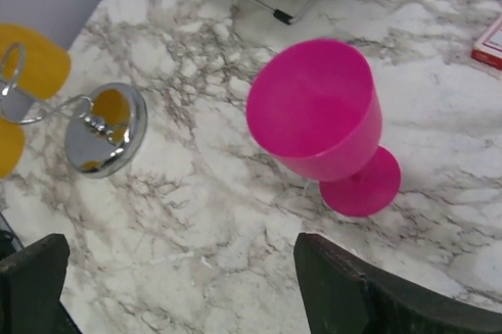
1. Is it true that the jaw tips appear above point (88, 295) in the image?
Yes.
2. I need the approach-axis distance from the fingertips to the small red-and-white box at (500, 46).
9.0 inches from the fingertips.
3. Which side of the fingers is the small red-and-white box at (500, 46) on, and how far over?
From here, 10.6 inches right.
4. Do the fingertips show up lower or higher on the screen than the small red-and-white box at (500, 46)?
In the photo, the fingertips appear lower than the small red-and-white box at (500, 46).
